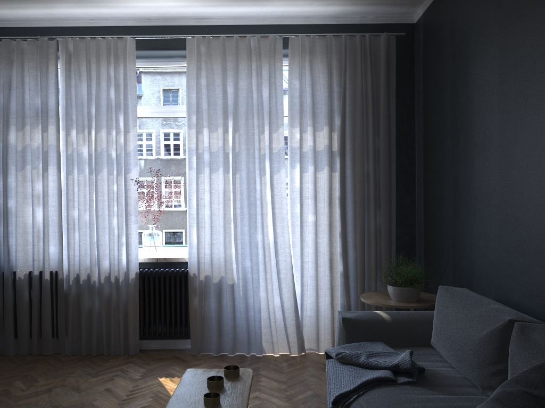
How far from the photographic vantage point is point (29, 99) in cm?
415

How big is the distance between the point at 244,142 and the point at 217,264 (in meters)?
1.10

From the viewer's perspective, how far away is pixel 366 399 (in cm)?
224

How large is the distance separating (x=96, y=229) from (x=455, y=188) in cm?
295

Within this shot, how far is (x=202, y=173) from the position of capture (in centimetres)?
409

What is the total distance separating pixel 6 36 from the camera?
4.28m

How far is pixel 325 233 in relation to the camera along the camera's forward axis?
4145 millimetres

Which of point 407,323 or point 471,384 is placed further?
point 407,323

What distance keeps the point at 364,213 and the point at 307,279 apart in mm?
760

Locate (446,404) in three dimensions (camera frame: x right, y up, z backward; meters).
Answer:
(0.76, -0.85, -2.06)

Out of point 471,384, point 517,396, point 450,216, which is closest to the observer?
point 517,396

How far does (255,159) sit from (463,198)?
173 centimetres

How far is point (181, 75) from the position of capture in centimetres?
450

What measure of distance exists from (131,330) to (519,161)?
327 centimetres

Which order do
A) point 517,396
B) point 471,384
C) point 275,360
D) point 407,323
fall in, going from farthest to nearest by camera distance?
point 275,360 > point 407,323 > point 471,384 > point 517,396

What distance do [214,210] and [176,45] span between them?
1554 millimetres

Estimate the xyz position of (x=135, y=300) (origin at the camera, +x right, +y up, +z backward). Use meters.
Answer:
(-1.20, -0.79, -4.14)

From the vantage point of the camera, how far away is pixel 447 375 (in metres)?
2.40

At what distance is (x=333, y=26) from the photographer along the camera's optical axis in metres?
4.29

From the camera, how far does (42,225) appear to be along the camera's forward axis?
13.5ft

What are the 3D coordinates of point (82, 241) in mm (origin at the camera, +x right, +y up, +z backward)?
(-1651, -265, -4094)

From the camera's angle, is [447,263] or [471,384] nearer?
[471,384]

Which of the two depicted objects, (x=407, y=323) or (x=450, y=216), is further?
(x=450, y=216)
